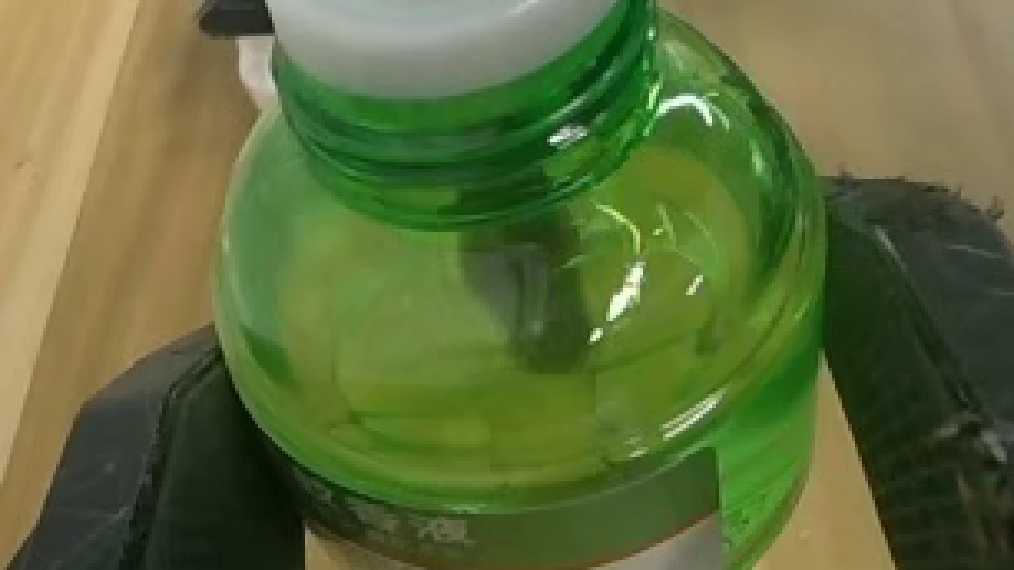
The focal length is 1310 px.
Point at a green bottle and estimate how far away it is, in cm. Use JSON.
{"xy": [521, 256], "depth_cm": 7.8}
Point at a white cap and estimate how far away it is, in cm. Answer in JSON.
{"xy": [366, 41], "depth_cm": 7.0}
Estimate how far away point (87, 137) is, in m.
0.338
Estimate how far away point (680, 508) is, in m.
0.085
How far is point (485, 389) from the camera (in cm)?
8.0
